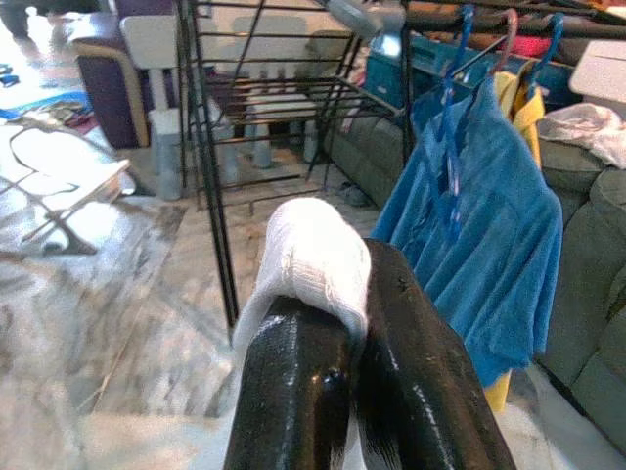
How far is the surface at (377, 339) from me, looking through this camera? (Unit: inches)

around 2.4 inches

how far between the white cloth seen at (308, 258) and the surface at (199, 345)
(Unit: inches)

around 41.7 inches

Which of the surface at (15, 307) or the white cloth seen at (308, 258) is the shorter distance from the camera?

the white cloth seen at (308, 258)

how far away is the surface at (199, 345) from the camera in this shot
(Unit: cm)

around 103.7 centimeters

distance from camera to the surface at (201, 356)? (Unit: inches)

around 39.7 inches

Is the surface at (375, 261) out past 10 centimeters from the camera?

nope

